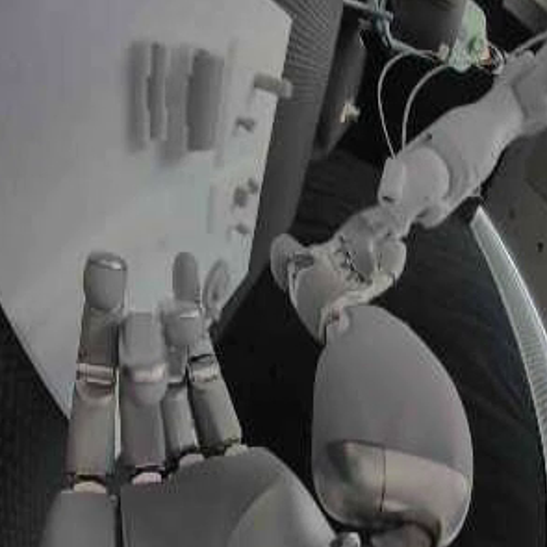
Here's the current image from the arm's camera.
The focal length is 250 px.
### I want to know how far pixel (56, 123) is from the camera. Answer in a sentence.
Its depth is about 9.1 cm.

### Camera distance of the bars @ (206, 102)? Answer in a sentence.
I'd say 16.5 cm.

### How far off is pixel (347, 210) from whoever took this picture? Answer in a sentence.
Pixel (347, 210) sits about 171.1 cm away.

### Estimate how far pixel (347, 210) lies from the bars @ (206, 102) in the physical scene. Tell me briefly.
Roughly 166.7 cm in a straight line.

